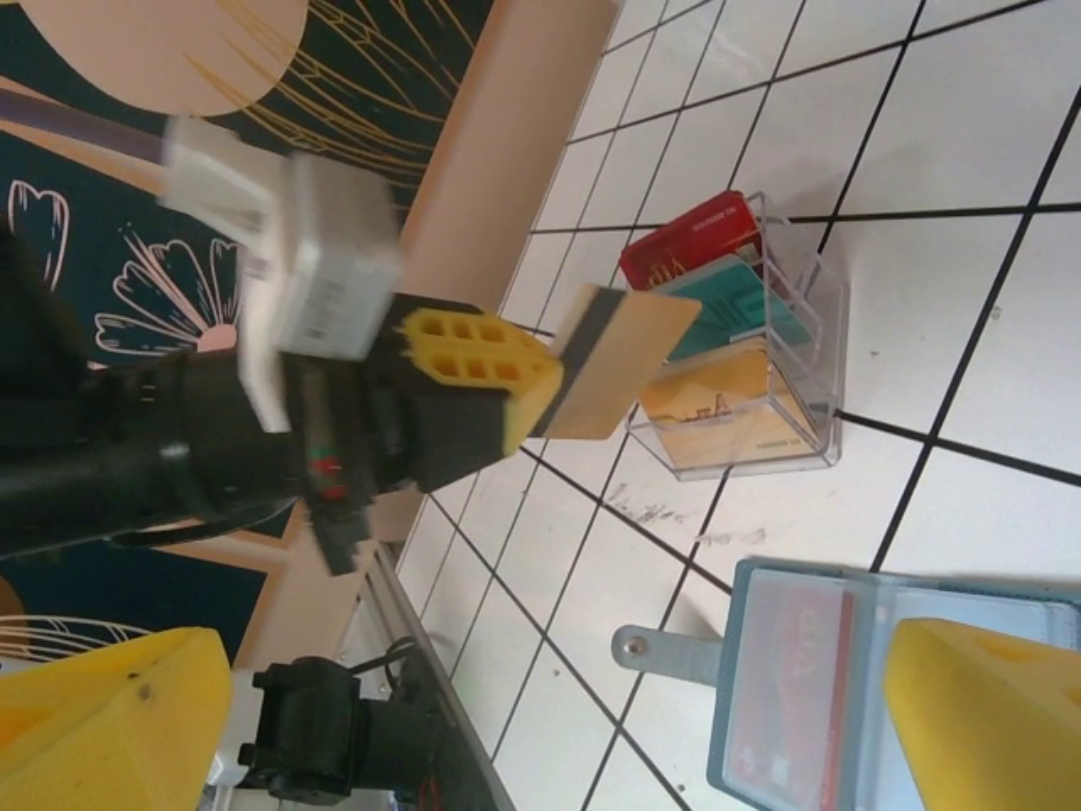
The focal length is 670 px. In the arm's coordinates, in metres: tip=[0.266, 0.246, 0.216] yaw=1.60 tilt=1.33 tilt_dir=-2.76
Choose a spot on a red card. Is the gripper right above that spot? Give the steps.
Red card: at (794, 651)
Going straight down, the gripper lands: right of the picture
Error right in the picture ≈ -0.095 m
Error up in the picture ≈ 0.066 m
Picture right, in the arm's axes = (cos(yaw), sin(yaw)) = (cos(1.60), sin(1.60)) = (-0.029, 1.000)
Picture up, in the arm's axes = (-sin(yaw), cos(yaw)) = (-1.000, -0.029)
Move = error right × picture right + error up × picture up = -0.095 × (-0.029, 1.000) + 0.066 × (-1.000, -0.029) = (-0.063, -0.097) m
New position = tip + move = (0.266, 0.246) + (-0.063, -0.097) = (0.203, 0.149) m
Length of the move = √((-0.063)² + (-0.097)²) = 0.116 m
Lined up (within 0.02 m)? 0.116 ≥ 0.02, so no
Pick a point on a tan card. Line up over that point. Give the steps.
Tan card: at (622, 359)
Going straight down, the gripper lands: right of the picture
Error right in the picture ≈ -0.066 m
Error up in the picture ≈ 0.155 m
Picture right, in the arm's axes = (cos(yaw), sin(yaw)) = (cos(1.60), sin(1.60)) = (-0.029, 1.000)
Picture up, in the arm's axes = (-sin(yaw), cos(yaw)) = (-1.000, -0.029)
Move = error right × picture right + error up × picture up = -0.066 × (-0.029, 1.000) + 0.155 × (-1.000, -0.029) = (-0.153, -0.070) m
New position = tip + move = (0.266, 0.246) + (-0.153, -0.070) = (0.113, 0.176) m
Length of the move = √((-0.153)² + (-0.070)²) = 0.168 m
Lined up already (within 0.02 m)? 0.168 ≥ 0.02, so no
